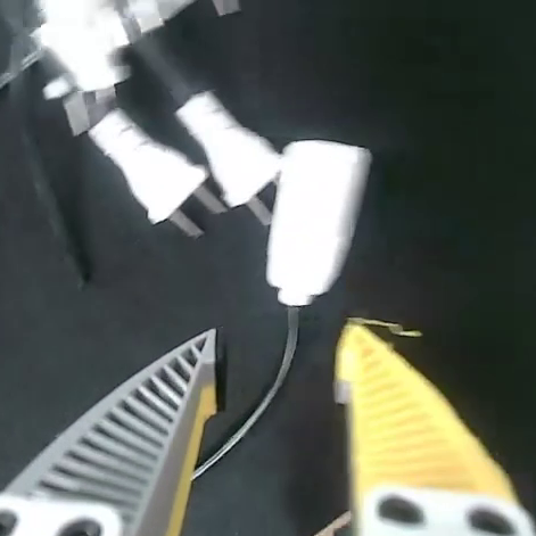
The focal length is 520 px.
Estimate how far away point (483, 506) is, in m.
0.07
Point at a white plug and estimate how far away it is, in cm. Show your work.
Pixel: (323, 175)
Opposite edges: (297, 305), (330, 143)
Apparent span = √((330 - 297)² + (305 - 143)²) = 165 px
Real span ≈ 6.0 cm
Distance from the camera = focal length × real span / apparent span = 520 × 6.0 / 165 = 18.9 cm
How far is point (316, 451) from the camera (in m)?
0.21
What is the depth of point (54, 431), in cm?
21.6
